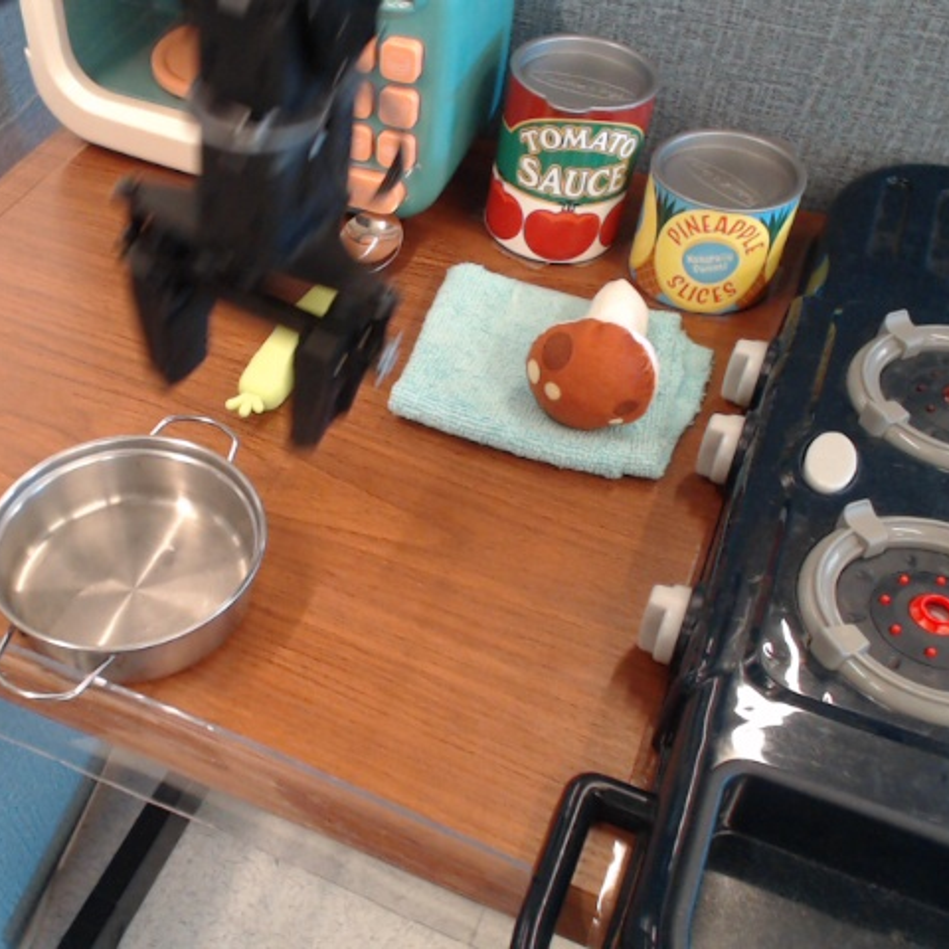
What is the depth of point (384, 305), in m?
0.35
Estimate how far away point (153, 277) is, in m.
0.38
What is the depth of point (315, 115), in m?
0.33
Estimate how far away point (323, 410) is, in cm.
38.0
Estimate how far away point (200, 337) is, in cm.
42.2
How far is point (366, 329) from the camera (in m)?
0.37
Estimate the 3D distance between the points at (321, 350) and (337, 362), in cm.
0.6
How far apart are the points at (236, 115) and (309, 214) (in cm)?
4.4
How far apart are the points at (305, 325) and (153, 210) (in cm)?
5.9
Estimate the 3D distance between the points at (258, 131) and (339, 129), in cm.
4.0
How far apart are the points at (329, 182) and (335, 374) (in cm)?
5.8
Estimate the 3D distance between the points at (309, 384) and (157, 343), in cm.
6.2
